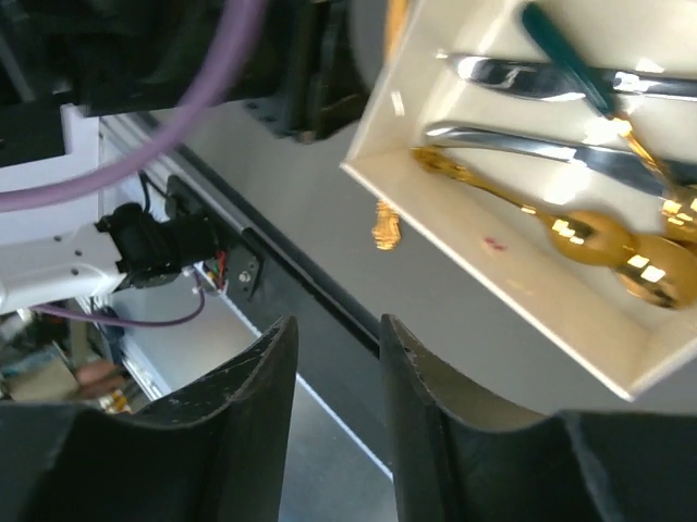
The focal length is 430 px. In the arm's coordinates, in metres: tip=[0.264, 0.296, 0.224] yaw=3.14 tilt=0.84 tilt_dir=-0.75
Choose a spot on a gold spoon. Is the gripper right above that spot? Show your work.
Gold spoon: at (657, 271)
Spot straight below the gripper: (525, 217)
Error right in the image: about 0.083 m
Error up in the image: about -0.016 m
Image right, in the arm's axes = (cos(yaw), sin(yaw)) = (cos(3.14), sin(3.14)) = (-1.000, 0.002)
Image up, in the arm's axes = (-sin(yaw), cos(yaw)) = (-0.002, -1.000)
Move = error right * image right + error up * image up = 0.083 * (-1.000, 0.002) + (-0.016) * (-0.002, -1.000) = (-0.083, 0.016) m
Goal = tip + move = (0.264, 0.296) + (-0.083, 0.016) = (0.181, 0.312) m
Length of the move = sqrt((-0.083)^2 + 0.016^2) = 0.085 m
Lined up (within 0.02 m)? 0.085 >= 0.02, so no
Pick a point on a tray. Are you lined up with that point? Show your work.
Tray: at (627, 342)
Spot straight below the gripper: (525, 217)
Error right in the image: about 0.079 m
Error up in the image: about -0.060 m
Image right, in the arm's axes = (cos(yaw), sin(yaw)) = (cos(3.14), sin(3.14)) = (-1.000, 0.002)
Image up, in the arm's axes = (-sin(yaw), cos(yaw)) = (-0.002, -1.000)
Move = error right * image right + error up * image up = 0.079 * (-1.000, 0.002) + (-0.060) * (-0.002, -1.000) = (-0.079, 0.060) m
Goal = tip + move = (0.264, 0.296) + (-0.079, 0.060) = (0.185, 0.356) m
Length of the move = sqrt((-0.079)^2 + 0.060^2) = 0.099 m
Lined up (within 0.02 m)? 0.099 >= 0.02, so no
